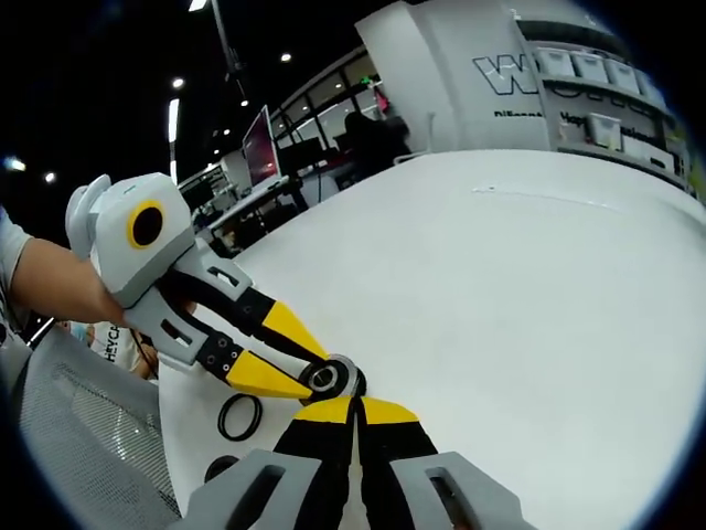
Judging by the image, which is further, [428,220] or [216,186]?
[216,186]

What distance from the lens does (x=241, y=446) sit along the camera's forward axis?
0.119m

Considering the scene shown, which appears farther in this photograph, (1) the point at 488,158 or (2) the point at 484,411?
(1) the point at 488,158

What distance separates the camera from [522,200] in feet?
0.913

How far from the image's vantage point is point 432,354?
0.464 feet

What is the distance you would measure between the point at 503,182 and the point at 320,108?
4.047m

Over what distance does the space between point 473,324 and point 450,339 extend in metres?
0.021

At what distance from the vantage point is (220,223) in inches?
20.27

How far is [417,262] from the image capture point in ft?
0.773

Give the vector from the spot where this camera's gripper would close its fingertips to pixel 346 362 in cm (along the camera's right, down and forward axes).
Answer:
(-0.9, -1.3, 0.8)

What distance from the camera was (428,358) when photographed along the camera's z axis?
0.141 meters

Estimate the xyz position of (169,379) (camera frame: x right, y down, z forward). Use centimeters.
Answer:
(-23.2, 12.2, 20.3)

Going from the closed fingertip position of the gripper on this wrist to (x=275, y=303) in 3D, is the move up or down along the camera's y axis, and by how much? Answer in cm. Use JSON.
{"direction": "up", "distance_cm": 4.8}

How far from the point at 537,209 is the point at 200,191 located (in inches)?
140.78

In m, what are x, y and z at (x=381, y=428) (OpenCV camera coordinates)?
(0.009, 0.053, 0.072)

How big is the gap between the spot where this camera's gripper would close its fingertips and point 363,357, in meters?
0.035

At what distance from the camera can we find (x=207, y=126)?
271.8 centimetres

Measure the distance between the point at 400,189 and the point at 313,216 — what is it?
0.703 ft

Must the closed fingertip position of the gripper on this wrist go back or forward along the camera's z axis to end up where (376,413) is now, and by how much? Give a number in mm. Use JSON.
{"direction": "back", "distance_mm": 41}

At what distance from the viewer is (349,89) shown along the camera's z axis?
2673 millimetres

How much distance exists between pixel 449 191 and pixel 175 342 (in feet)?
1.481

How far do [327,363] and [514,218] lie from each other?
28.1 cm

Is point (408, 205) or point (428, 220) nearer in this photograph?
point (428, 220)

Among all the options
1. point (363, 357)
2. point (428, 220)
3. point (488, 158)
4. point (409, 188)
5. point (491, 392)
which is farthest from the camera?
point (488, 158)

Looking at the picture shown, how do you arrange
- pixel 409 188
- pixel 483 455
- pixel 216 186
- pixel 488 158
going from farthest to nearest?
pixel 216 186 > pixel 488 158 > pixel 409 188 > pixel 483 455

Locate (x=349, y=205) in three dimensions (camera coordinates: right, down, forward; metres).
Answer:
(-0.015, -0.171, 0.514)

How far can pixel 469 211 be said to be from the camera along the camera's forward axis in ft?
0.973
